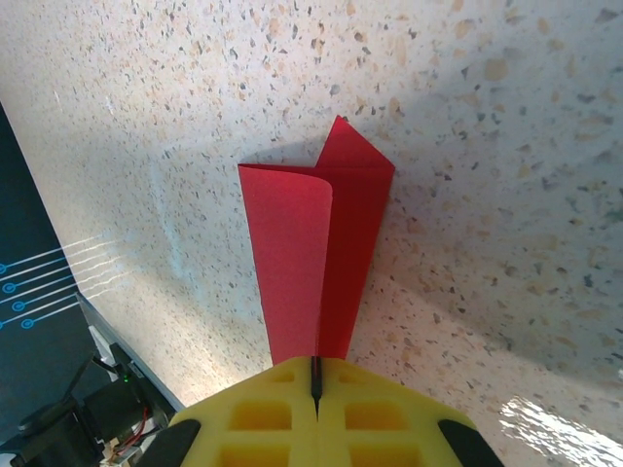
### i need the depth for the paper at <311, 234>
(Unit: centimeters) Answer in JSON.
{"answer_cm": 12.6}

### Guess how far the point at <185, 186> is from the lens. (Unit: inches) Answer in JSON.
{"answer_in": 7.6}

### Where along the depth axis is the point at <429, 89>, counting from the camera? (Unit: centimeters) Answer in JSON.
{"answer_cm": 8.3}

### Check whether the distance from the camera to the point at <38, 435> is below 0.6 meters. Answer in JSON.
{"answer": true}

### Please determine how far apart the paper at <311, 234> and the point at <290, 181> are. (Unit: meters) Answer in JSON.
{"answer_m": 0.019}

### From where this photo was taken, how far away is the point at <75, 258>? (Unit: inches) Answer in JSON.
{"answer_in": 21.9}

